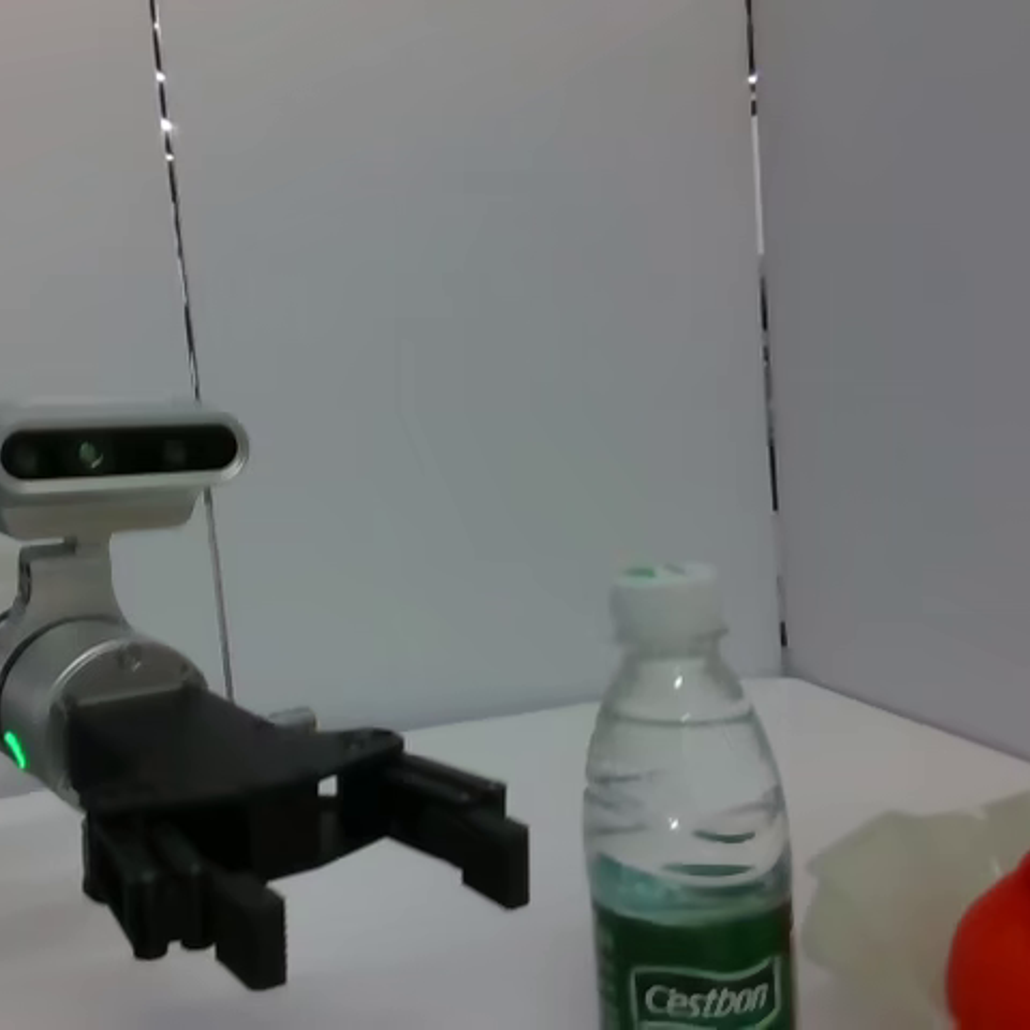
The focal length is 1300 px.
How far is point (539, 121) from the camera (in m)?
0.90
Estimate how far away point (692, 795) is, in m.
0.38
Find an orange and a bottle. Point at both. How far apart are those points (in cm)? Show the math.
Orange: at (1009, 953), depth ≈ 41.6 cm
Bottle: at (685, 814), depth ≈ 37.7 cm
Difference across the image ≈ 12.3 cm
Depth difference = 41.6 − 37.7 = 3.9 cm
Distance = √(difference across the image² + depth difference²) = √(12.3² + 3.9²) = 12.9 cm
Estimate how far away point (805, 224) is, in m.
0.89
